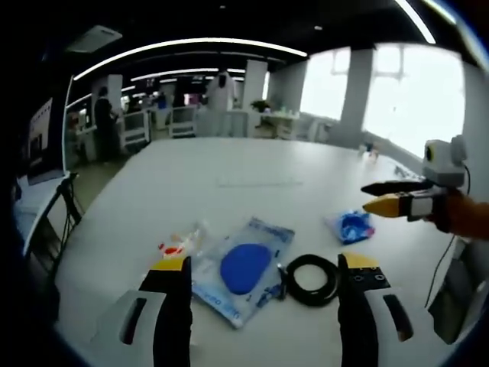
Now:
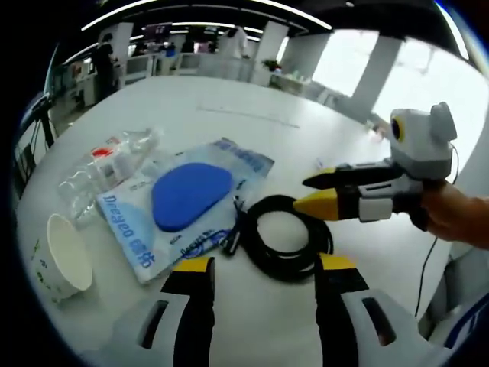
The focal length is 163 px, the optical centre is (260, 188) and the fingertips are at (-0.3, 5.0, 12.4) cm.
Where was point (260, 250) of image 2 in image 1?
[300, 292]
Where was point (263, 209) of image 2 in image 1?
[295, 266]
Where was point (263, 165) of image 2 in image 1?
[288, 236]
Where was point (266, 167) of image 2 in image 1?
[290, 237]
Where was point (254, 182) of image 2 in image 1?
[285, 250]
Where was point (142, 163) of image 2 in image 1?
[201, 250]
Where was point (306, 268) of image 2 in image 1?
[329, 295]
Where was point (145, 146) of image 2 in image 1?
[199, 237]
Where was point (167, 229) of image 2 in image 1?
[241, 293]
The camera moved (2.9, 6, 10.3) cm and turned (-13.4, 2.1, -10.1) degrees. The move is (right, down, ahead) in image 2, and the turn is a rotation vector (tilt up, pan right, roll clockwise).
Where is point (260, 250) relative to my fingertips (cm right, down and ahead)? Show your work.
In image 1: (300, 292)
Lens distortion: too large to triangulate
Estimated depth ≈ 14.9 cm
Right of the camera ≈ 0.1 cm
Down from the camera ≈ 6.0 cm
Offset = (right, down, depth) - fingertips = (0.1, 6.0, 14.9) - (-0.3, 5.0, 12.4) = (0.4, 1.0, 2.5) cm
Would the fingertips close on that exact spot? no
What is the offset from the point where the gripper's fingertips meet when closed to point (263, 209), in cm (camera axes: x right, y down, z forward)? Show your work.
In image 1: (295, 266)
Lens distortion: too large to triangulate
Estimated depth ≈ 19.1 cm
Right of the camera = (x - centre x) · depth / focal length = (263 - 260) · 19.1 / 163 = 0.4 cm
Down from the camera = (y - centre y) · depth / focal length = (209 - 188) · 19.1 / 163 = 2.5 cm
Offset = (right, down, depth) - fingertips = (0.4, 2.5, 19.1) - (-0.3, 5.0, 12.4) = (0.7, -2.5, 6.7) cm
Would the fingertips close on that exact spot? no
